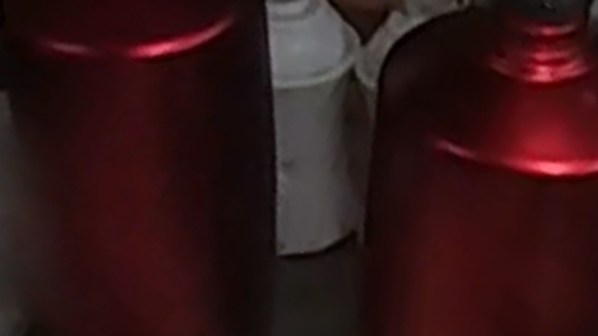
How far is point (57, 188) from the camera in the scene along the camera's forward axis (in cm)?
48.6

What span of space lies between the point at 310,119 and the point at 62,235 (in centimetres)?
11.4

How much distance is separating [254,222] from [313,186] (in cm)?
10.5

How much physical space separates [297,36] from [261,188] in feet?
0.294

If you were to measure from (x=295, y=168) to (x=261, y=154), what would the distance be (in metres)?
0.106

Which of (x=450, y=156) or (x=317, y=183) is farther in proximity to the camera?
(x=317, y=183)

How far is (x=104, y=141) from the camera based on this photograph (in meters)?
0.448

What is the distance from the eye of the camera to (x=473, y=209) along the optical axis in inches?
15.07

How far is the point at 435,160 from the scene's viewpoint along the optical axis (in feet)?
1.264

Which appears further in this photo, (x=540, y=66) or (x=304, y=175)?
(x=304, y=175)

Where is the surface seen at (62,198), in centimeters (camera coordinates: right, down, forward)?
(-8.1, 1.0, 48.7)

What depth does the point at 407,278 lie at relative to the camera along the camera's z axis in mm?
408

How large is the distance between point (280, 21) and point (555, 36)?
0.590 feet

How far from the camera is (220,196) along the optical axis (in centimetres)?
46.0

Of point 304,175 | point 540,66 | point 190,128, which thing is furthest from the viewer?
point 304,175

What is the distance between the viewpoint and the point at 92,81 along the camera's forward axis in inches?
17.00

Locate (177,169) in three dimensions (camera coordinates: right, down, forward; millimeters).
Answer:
(-38, 1, 441)

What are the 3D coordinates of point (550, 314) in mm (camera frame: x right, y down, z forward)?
(70, 41, 401)

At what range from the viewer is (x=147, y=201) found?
1.491 feet

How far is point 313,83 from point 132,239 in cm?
11.8

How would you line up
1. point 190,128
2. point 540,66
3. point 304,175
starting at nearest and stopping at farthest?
point 540,66, point 190,128, point 304,175

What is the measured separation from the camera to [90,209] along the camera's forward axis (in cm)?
47.6

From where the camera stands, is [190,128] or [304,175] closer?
[190,128]
